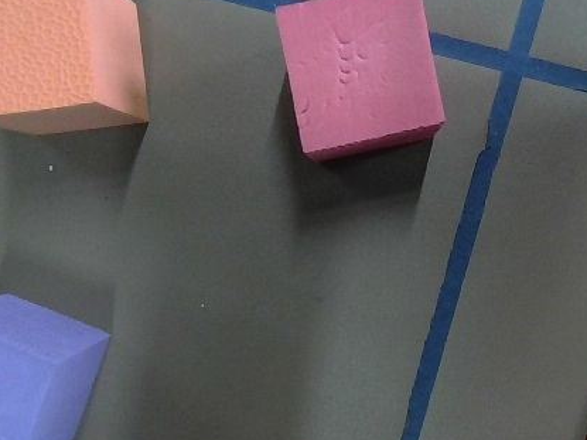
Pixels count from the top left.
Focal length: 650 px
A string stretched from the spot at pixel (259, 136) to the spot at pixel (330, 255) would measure 0.07 m.
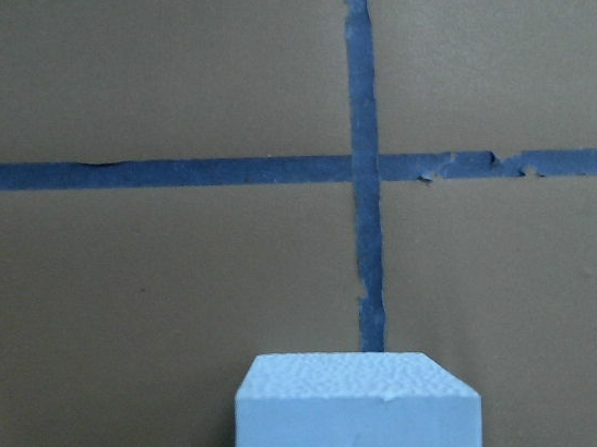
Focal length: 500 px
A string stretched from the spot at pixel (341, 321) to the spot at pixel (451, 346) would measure 0.04 m.
